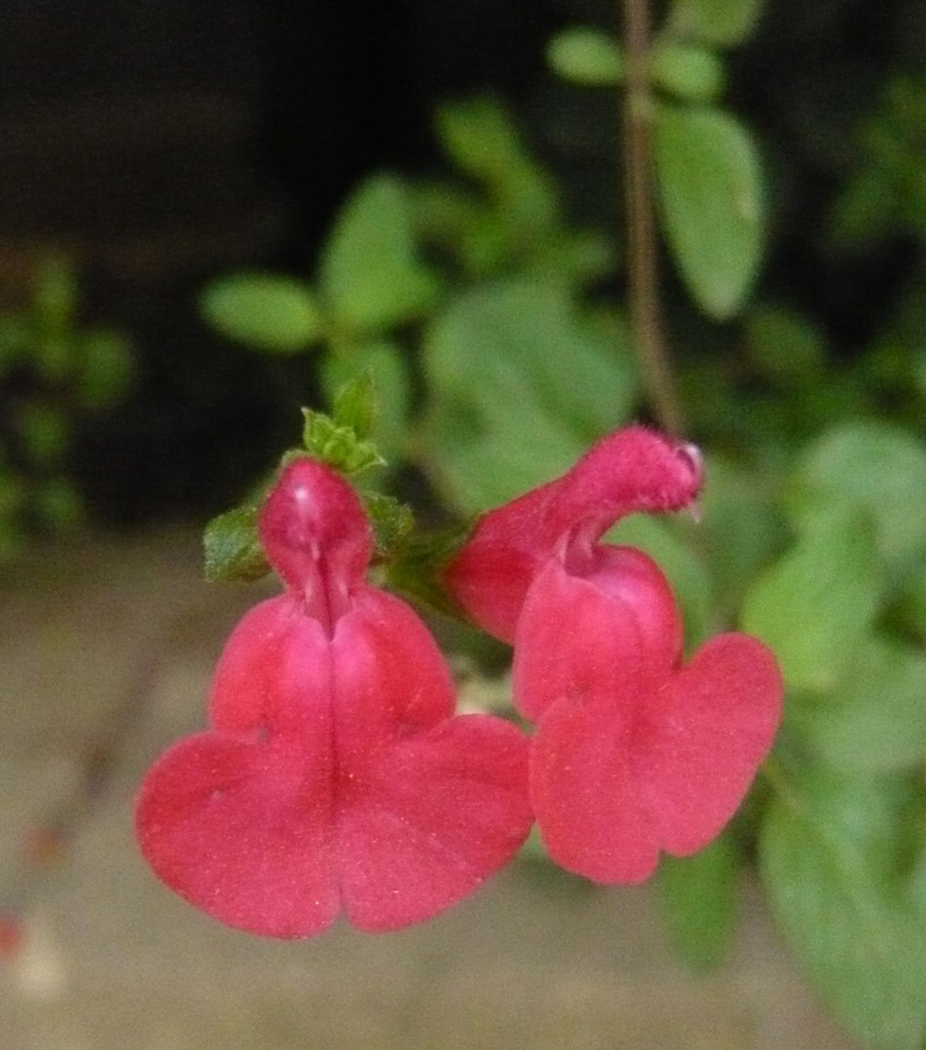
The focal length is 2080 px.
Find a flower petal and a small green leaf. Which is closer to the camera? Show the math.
Flower petal: pixel (710, 740), depth ≈ 11.7 cm
Small green leaf: pixel (710, 204), depth ≈ 16.6 cm
Depths: 11.7 < 16.6
Closer to the camera: flower petal
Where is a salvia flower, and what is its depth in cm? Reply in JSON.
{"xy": [333, 752], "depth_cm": 11.3}
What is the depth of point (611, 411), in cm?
18.9
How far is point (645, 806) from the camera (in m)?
0.116
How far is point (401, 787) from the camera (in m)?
0.113
